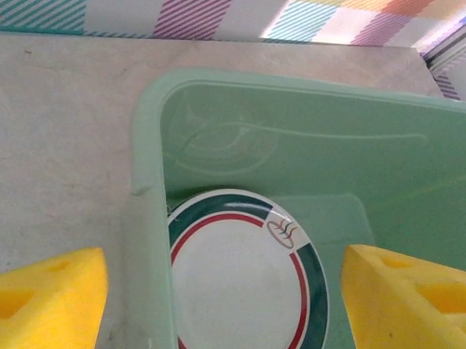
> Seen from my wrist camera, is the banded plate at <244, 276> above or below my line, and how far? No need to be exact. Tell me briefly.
0.20 meters down relative to the gripper axis.
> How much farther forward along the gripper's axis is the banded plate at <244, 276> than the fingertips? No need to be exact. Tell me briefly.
0.17 meters along the approach axis.
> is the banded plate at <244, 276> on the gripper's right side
yes
